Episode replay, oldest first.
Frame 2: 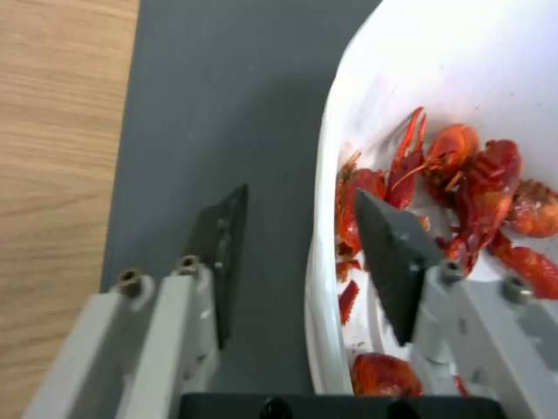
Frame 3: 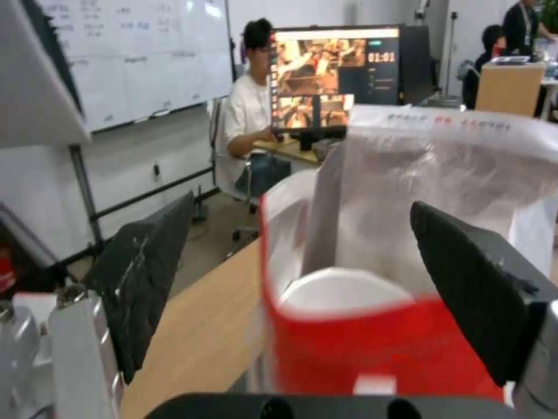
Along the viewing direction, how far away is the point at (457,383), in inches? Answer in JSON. {"value_in": 7.5}
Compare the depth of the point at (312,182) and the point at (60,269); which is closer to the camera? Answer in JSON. {"value": "point at (312,182)"}
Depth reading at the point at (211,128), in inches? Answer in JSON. {"value_in": 84.1}
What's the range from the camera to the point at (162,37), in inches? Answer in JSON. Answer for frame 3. {"value_in": 99.7}
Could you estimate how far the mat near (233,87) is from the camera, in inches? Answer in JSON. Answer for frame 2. {"value_in": 7.8}
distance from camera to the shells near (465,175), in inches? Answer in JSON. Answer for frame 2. {"value_in": 6.7}
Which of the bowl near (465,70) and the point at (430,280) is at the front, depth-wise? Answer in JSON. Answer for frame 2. {"value": "point at (430,280)"}
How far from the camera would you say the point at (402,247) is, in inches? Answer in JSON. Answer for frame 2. {"value_in": 3.5}
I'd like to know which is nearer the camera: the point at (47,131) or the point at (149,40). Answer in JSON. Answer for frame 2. {"value": "point at (47,131)"}
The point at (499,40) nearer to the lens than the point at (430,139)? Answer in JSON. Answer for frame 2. {"value": true}
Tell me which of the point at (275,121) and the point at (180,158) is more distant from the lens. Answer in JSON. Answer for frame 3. {"value": "point at (180,158)"}
